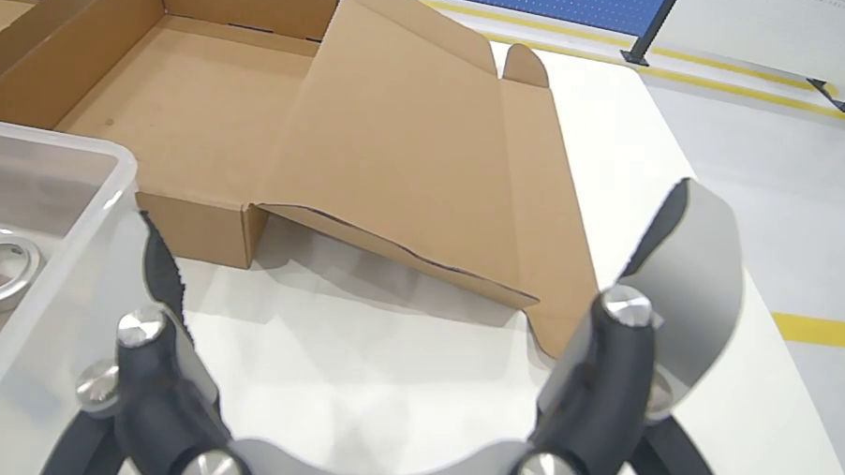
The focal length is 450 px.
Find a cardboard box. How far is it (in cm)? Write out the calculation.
Pixel: (387, 138)
Edge pixels: (29, 52), (575, 197)
Span in pixels = sqrt((575 - 29)^2 + (197 - 52)^2) = 565 px
True span ≈ 48.0 cm
Distance = focal length * true span / span in pixels = 450 * 48.0 / 565 = 38.2 cm
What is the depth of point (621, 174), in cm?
45.2
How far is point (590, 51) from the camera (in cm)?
236.6
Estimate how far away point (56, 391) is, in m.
0.210
